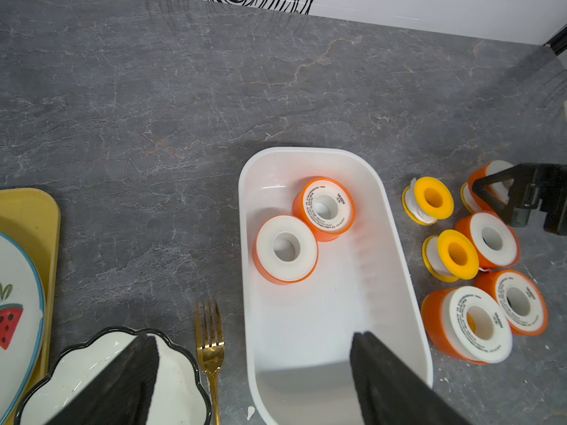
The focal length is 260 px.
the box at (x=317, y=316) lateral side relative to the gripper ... Right.
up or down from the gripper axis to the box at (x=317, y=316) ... Down.
